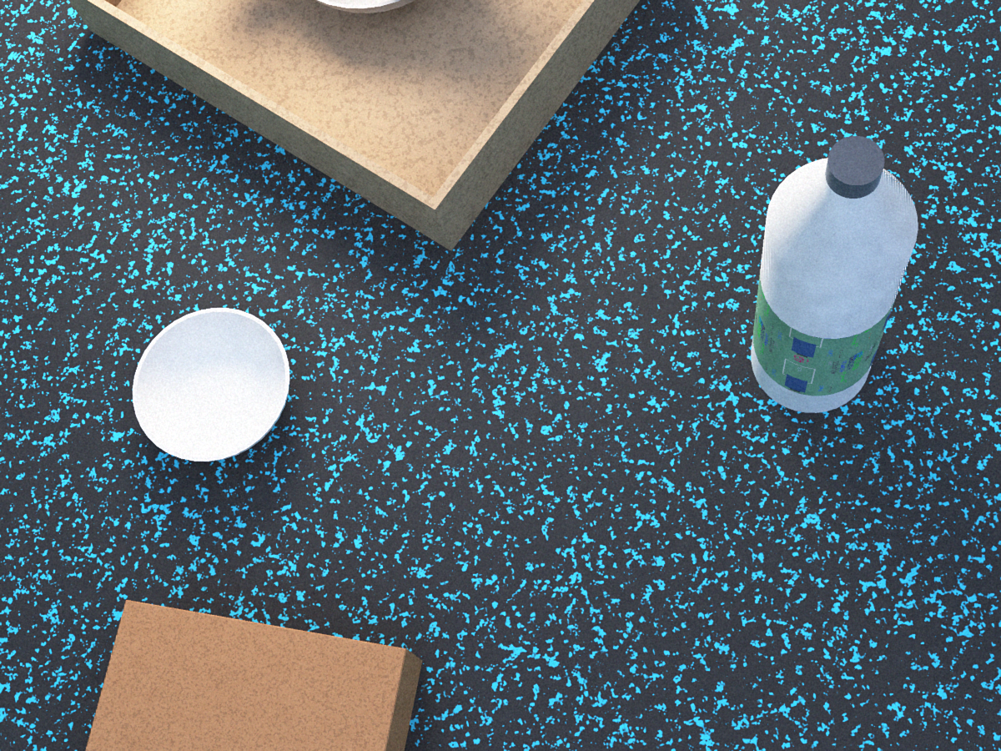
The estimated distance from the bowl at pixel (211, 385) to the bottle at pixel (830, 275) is 51.3 centimetres.
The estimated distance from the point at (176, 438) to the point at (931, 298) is 58.4 centimetres.
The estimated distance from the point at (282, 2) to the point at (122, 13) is 14.2 centimetres.
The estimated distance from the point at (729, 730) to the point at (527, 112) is 48.9 centimetres.
